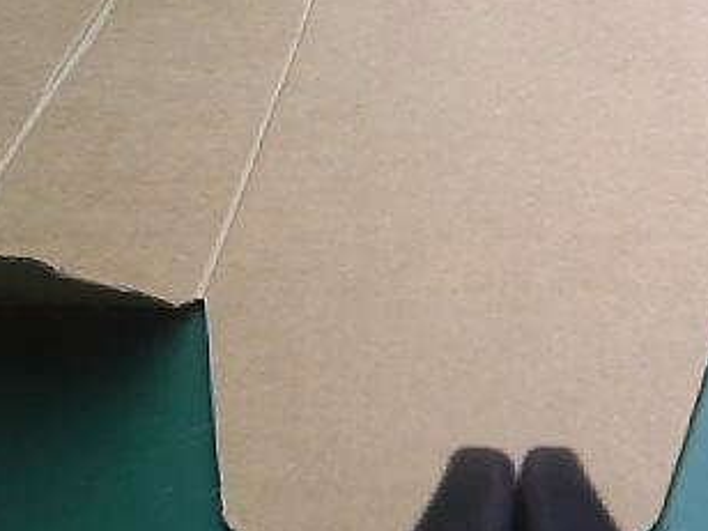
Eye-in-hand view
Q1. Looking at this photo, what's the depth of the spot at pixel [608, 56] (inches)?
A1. approx. 19 inches

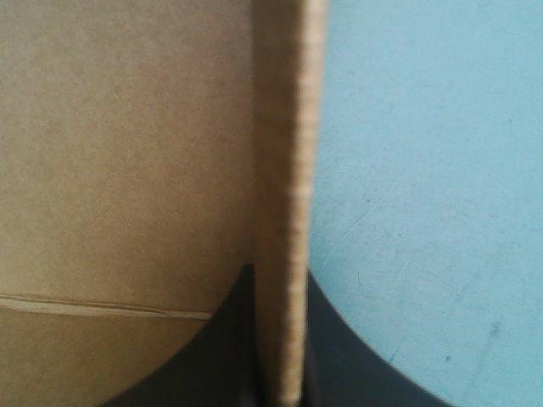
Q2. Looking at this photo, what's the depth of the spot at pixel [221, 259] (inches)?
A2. approx. 7 inches

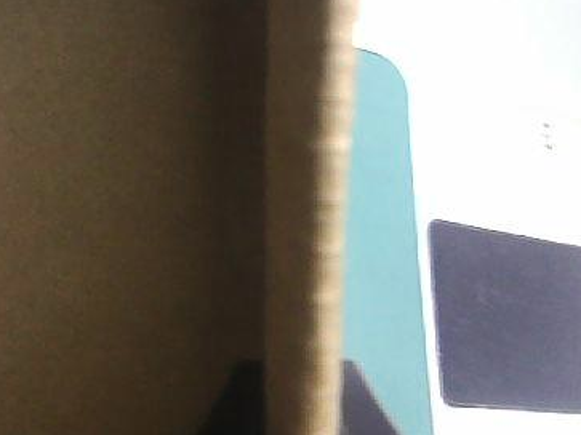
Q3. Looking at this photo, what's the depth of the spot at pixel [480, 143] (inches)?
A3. approx. 27 inches

